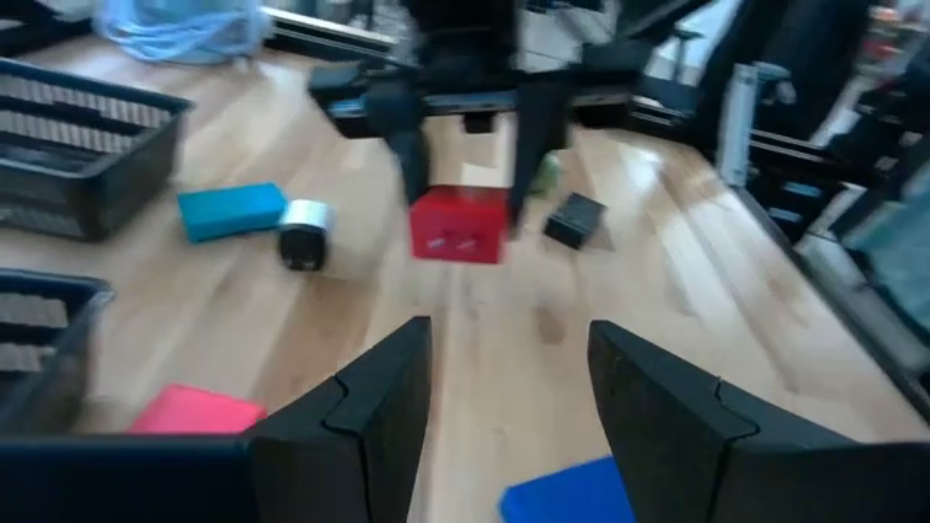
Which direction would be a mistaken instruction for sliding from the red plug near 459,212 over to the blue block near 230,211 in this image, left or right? right
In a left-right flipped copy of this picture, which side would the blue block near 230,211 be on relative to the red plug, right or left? right
